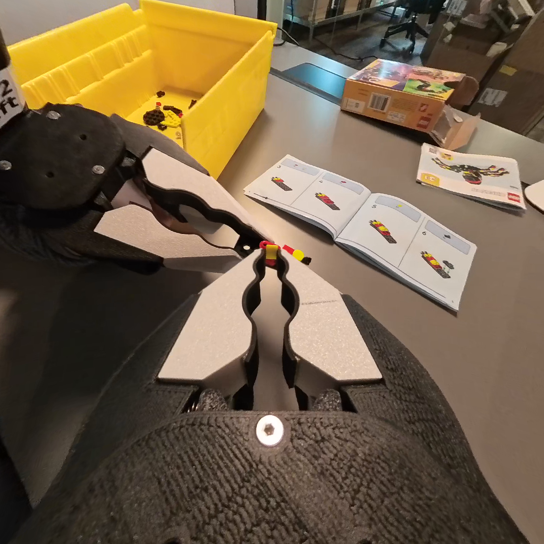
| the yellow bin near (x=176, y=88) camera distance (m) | 0.41 |
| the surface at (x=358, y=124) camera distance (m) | 0.39 |
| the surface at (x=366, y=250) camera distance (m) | 0.24 |
